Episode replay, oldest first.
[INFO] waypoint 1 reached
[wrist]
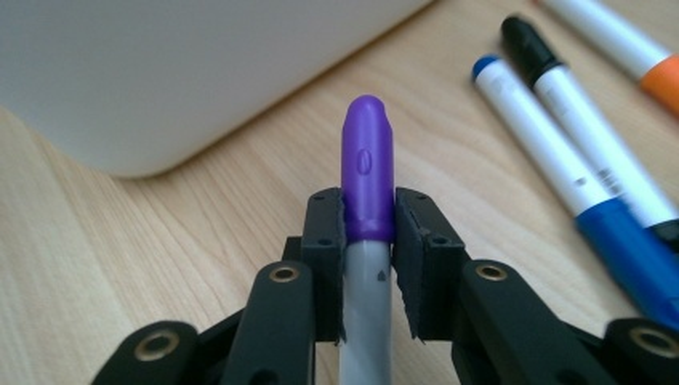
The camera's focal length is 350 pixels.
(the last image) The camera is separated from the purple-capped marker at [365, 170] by 9.8 cm.
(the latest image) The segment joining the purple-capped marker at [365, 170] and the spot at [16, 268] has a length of 14.5 cm.
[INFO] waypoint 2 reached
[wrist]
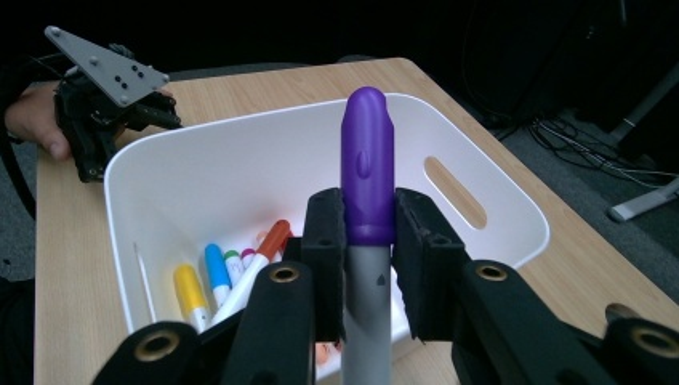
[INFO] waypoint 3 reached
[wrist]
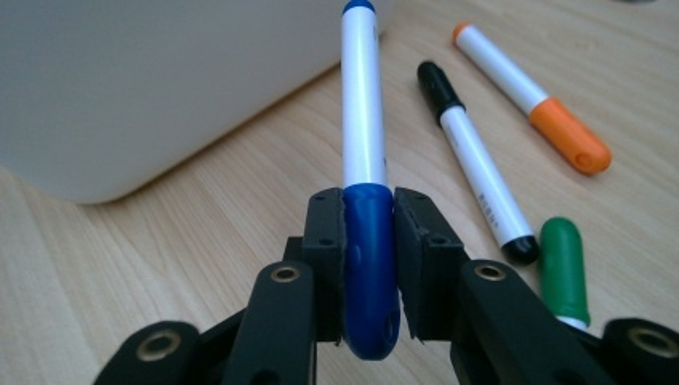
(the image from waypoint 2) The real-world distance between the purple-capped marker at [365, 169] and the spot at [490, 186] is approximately 20.8 cm.
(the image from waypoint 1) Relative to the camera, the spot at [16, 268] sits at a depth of 13.7 cm.
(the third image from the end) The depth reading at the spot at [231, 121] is 15.2 cm.
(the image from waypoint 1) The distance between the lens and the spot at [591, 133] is 14.5 cm.
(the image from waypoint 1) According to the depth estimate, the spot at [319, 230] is 7.8 cm from the camera.
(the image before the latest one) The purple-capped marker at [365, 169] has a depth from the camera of 9.9 cm.
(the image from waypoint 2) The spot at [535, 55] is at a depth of 144.2 cm.
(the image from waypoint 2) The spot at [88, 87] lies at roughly 30.4 cm from the camera.
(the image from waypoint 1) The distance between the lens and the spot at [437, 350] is 11.7 cm.
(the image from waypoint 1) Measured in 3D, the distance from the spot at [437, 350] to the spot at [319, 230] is 7.1 cm.
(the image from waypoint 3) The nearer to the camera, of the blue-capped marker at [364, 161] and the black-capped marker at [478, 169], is the blue-capped marker.
